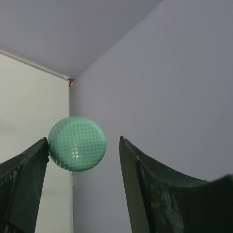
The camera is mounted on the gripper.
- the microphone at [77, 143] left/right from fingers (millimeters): left by 4
